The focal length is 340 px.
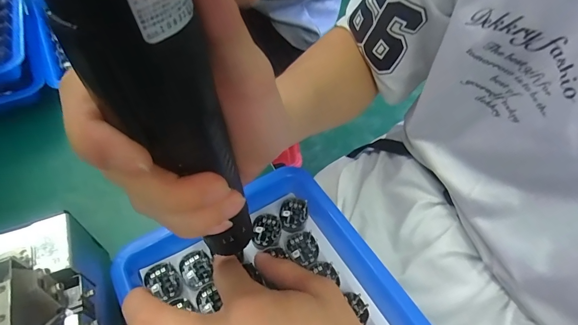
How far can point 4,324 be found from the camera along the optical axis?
158mm

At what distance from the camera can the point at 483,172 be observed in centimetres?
28.4

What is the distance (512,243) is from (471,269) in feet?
0.223

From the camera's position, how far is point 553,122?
213mm

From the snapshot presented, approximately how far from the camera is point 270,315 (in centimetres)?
17.7

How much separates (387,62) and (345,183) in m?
0.177

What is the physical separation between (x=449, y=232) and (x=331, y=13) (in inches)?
24.23

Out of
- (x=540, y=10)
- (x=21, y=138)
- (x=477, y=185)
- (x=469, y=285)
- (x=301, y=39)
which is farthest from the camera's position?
(x=301, y=39)

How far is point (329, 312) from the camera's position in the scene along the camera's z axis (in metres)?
0.181

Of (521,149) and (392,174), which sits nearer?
(521,149)

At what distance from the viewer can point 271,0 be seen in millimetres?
700

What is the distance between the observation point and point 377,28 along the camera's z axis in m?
0.300

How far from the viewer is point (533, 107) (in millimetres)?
226

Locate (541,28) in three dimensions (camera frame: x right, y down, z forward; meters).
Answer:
(0.152, -0.081, 0.207)

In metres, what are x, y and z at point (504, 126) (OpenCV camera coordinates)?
(0.158, -0.026, 0.252)

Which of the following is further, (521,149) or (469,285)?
(469,285)

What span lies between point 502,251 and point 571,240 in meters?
0.054

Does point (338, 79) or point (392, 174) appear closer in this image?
point (338, 79)

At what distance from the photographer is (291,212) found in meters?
0.295

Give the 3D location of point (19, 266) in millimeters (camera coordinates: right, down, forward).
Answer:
(-143, 55, 182)

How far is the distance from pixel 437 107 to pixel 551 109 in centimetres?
9.3

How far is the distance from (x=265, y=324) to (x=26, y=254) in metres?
0.146

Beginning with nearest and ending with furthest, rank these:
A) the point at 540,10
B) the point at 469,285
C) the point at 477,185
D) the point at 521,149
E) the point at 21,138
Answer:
the point at 540,10, the point at 521,149, the point at 477,185, the point at 469,285, the point at 21,138
